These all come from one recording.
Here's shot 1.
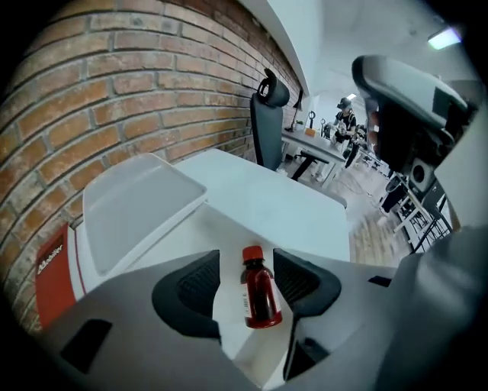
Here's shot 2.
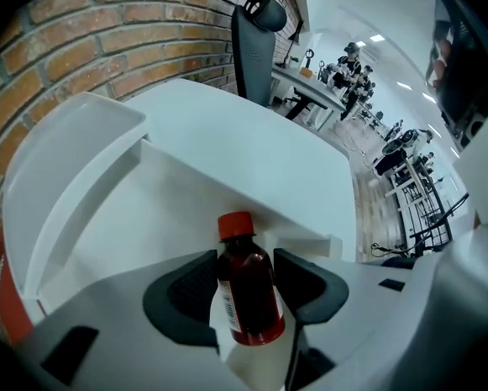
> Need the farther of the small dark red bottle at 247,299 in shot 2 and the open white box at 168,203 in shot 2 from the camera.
open white box
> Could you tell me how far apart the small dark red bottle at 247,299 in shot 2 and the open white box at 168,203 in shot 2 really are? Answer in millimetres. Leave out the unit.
125
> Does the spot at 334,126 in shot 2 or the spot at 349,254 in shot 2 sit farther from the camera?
spot at 334,126 in shot 2
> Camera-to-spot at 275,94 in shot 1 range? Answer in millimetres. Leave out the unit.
401
